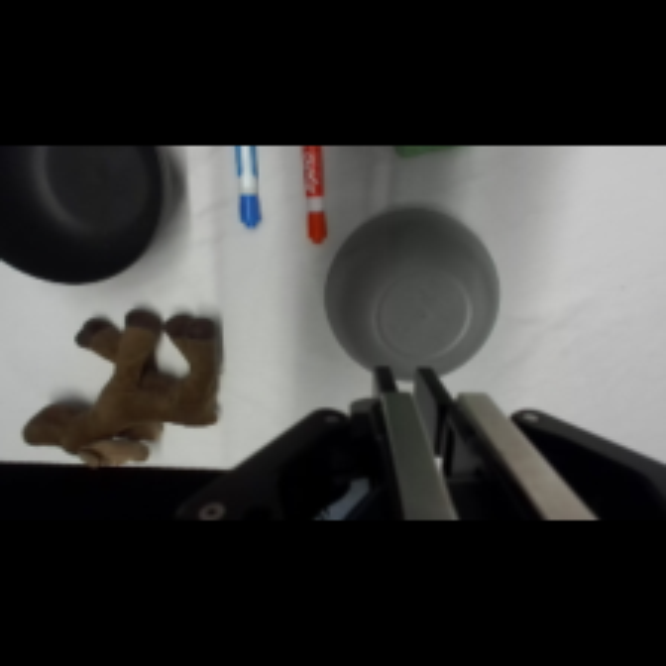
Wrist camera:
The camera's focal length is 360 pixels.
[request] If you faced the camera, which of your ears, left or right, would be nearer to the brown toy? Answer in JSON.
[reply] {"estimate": "right"}
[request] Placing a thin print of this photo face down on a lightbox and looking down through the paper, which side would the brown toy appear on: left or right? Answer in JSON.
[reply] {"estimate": "right"}
